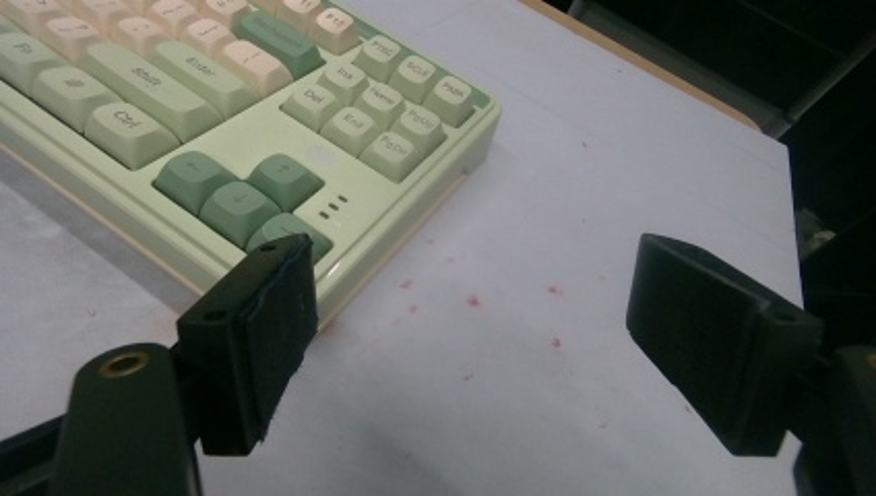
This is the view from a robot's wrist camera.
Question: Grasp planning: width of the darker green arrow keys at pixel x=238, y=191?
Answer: ~0.017 meters

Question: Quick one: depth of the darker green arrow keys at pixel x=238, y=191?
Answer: ~0.140 meters

